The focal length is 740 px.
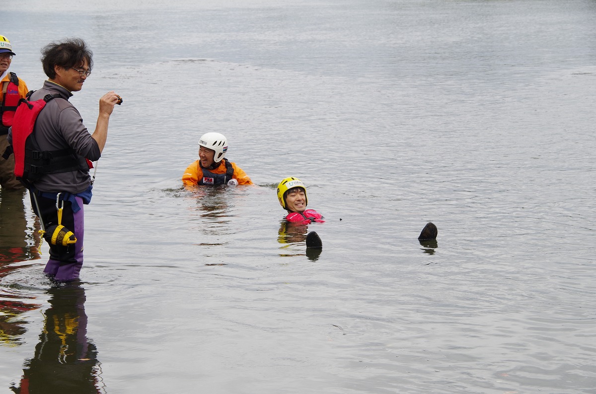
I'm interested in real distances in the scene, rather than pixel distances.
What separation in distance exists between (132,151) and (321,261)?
9.68m

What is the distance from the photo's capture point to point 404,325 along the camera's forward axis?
6691mm

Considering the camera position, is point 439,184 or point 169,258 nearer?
point 169,258

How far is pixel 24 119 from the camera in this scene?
21.2 feet

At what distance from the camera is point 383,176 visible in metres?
14.4

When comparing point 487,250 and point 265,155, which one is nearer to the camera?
point 487,250

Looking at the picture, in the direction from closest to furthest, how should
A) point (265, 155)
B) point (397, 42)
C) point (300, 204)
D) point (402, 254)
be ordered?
1. point (402, 254)
2. point (300, 204)
3. point (265, 155)
4. point (397, 42)

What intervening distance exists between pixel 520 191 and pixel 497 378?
7.69 metres

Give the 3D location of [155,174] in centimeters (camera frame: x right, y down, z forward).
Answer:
(-293, -46, 1513)

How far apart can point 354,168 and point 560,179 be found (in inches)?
158

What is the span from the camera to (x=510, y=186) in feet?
43.4

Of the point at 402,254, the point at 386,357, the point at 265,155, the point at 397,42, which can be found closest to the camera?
the point at 386,357

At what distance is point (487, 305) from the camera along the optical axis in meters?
7.29

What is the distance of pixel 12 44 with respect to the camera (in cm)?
4462

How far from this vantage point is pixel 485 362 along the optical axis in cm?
593

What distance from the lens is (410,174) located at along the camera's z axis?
14453mm

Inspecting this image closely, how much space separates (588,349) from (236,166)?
8.54 m

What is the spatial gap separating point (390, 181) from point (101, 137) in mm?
8254

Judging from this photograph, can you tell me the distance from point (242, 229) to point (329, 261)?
2121 mm

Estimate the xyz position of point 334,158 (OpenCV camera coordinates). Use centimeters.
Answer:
(81, -87, 1639)

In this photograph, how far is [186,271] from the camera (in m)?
8.37

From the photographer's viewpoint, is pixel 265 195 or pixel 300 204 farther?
pixel 265 195

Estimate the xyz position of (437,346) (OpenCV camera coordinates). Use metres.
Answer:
(1.18, 1.27, 6.23)
